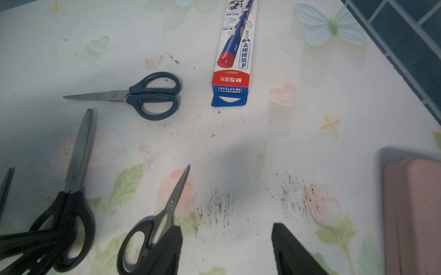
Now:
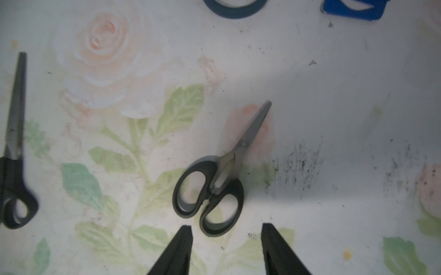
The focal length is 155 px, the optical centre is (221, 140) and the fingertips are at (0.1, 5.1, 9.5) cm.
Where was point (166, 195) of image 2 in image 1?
[114, 260]
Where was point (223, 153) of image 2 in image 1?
[159, 211]
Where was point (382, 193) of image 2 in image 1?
[283, 216]
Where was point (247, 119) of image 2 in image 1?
[174, 181]
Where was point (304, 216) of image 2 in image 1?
[229, 251]
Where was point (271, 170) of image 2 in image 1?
[197, 216]
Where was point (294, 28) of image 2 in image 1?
[198, 118]
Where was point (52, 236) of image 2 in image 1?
out of view
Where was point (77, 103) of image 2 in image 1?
[47, 197]
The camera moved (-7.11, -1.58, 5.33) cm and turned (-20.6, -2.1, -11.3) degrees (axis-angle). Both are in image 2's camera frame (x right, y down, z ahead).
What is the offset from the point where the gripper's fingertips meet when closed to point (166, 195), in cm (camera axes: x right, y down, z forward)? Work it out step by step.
Match in image 1: (114, 260)
Lens distortion: small
Without the rotation = (114, 260) rotated by (20.6, 2.1, 11.3) degrees = (125, 169)
Shift in x = 125 − 166 = -41 px
Pixels from centre = 125 − 221 = -96 px
Depth = (focal length × move right − pixels from centre × move ahead) / shift = (155 × (-7.11) − (-96) × 5.33) / (-41) = (-1102.05 − (-511.68)) / (-41) = -590.37 / (-41) = 14.4 cm
Right of the camera ≈ -5.0 cm
Down from the camera ≈ 4.7 cm
From the fingertips = (right, down, depth) − fingertips = (-5.0, 4.7, 14.4) − (0.1, 5.1, 9.5) = (-5.1, -0.4, 4.9) cm
Between the fingers? no
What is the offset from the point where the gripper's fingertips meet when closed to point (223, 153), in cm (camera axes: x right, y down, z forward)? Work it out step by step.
Match in image 1: (159, 211)
Lens distortion: small
Without the rotation = (159, 211) rotated by (20.6, 2.1, 11.3) degrees = (164, 139)
Shift in x = 164 − 223 = -59 px
Pixels from centre = 164 − 221 = -57 px
Depth = (focal length × move right − pixels from centre × move ahead) / shift = (155 × (-7.11) − (-57) × 5.33) / (-59) = (-1102.05 − (-303.81)) / (-59) = -798.24 / (-59) = 13.5 cm
Right of the camera = (x − centre x) × depth / focal length = (223 − 221) × 13.5 / 155 = 0.2 cm
Down from the camera = (y − centre y) × depth / focal length = (153 − 140) × 13.5 / 155 = 1.1 cm
From the fingertips = (right, down, depth) − fingertips = (0.2, 1.1, 13.5) − (0.1, 5.1, 9.5) = (0.1, -4.0, 4.0) cm
Between the fingers? no
